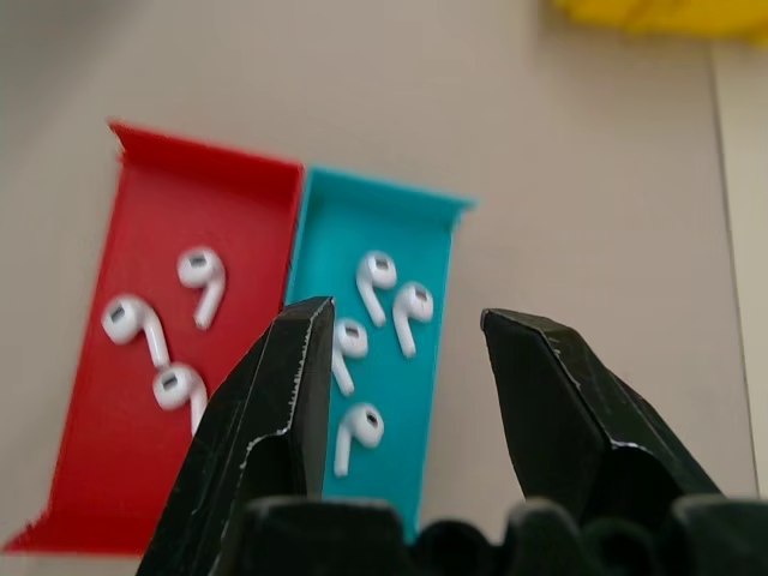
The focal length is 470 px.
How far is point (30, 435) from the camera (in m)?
0.178
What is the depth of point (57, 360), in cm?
18.4
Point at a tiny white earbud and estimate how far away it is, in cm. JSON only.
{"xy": [201, 269], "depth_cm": 18.6}
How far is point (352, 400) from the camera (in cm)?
20.3
